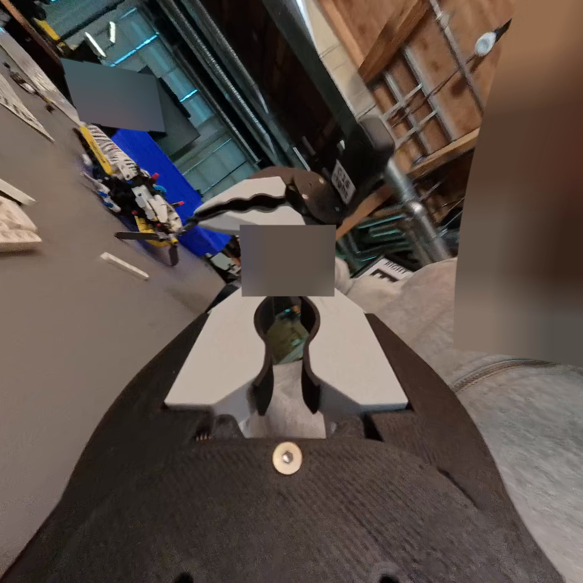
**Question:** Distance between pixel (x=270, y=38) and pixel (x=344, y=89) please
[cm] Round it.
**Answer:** ~212 cm

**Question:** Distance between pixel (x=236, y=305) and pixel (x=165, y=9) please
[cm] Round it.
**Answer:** ~730 cm

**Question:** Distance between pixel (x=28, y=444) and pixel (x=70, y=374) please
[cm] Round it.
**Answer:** ~3 cm

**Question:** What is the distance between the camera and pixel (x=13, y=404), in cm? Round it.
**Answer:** ~8 cm

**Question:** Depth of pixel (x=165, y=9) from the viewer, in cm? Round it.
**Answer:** ~457 cm

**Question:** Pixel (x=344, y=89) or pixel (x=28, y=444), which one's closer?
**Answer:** pixel (x=28, y=444)

